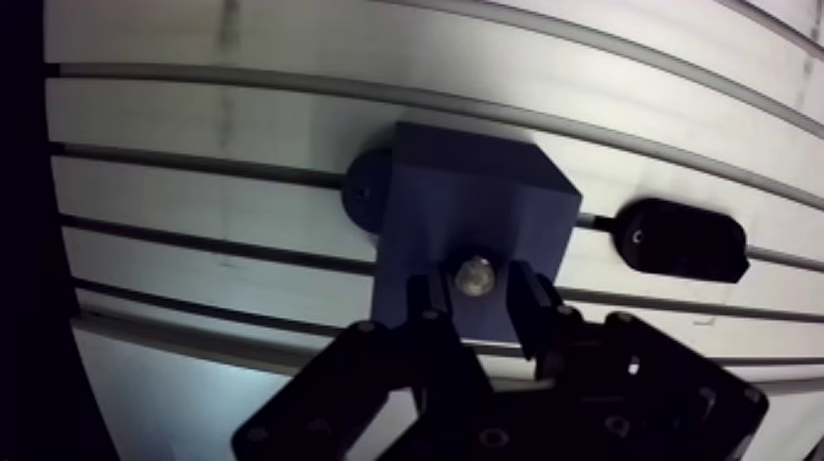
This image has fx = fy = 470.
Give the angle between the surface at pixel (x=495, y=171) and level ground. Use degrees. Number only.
89

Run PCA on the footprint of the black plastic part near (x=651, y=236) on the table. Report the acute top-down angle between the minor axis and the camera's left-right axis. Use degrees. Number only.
88

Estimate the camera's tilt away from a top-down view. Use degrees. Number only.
26

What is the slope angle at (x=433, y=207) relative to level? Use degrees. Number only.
2

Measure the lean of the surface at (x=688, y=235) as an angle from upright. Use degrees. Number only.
27

